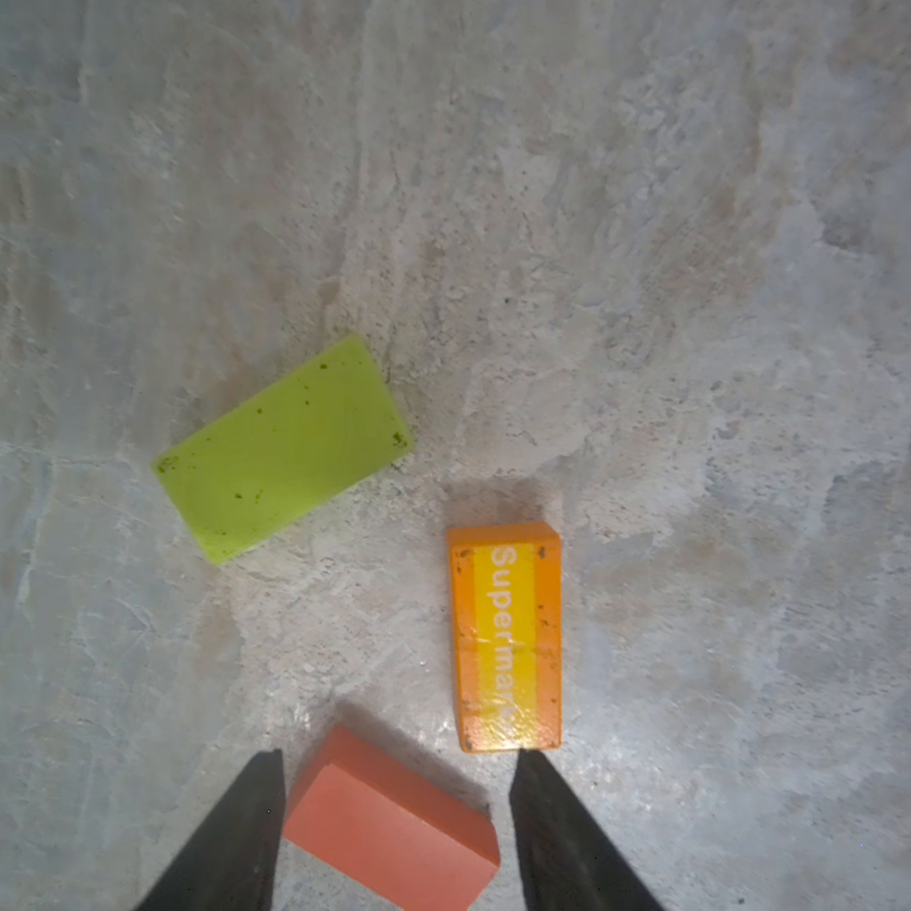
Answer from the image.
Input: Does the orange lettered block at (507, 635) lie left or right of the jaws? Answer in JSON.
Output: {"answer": "right"}
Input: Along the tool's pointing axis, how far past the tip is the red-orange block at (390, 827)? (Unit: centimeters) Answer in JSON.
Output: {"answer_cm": 3.0}
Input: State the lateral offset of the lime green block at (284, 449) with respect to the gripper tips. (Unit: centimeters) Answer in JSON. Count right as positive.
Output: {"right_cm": -2.7}
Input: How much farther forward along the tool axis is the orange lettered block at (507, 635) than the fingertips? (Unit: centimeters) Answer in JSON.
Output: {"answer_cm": 4.4}
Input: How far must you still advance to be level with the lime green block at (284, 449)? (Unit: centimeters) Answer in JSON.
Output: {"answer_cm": 5.6}
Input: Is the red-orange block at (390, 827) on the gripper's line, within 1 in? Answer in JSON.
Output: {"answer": false}
